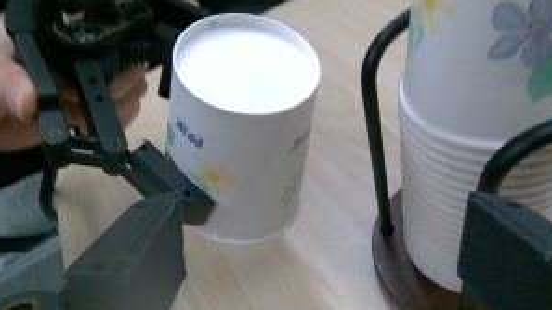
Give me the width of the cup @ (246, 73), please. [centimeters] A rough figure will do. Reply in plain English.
To grasp the cup @ (246, 73), the gripper must open about 6 cm.
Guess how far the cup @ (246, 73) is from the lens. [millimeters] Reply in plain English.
The cup @ (246, 73) appears at a camera distance of 149 mm.
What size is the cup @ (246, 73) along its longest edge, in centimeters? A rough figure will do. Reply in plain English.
Measured end to end, the cup @ (246, 73) is approximately 10 cm.
